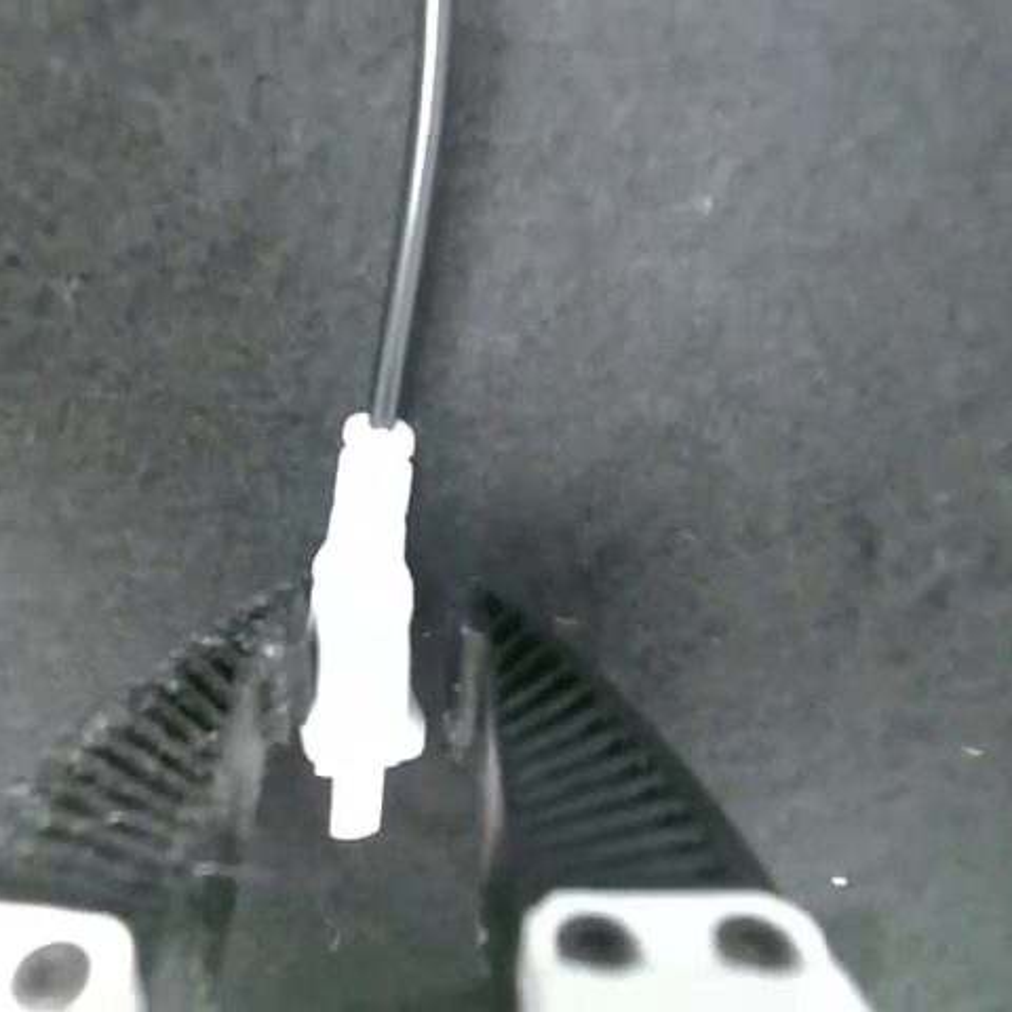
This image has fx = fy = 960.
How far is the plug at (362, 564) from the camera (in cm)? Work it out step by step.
Real size ≈ 5.5 cm
Edges: (362, 414), (362, 838)
Size in pixels = 838 - 414 = 424 px
Distance = focal length × real size / size in pixels = 960 × 5.5 / 424 = 12.5 cm
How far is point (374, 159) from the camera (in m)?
0.104
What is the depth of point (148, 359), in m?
0.115
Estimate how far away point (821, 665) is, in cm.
13.0
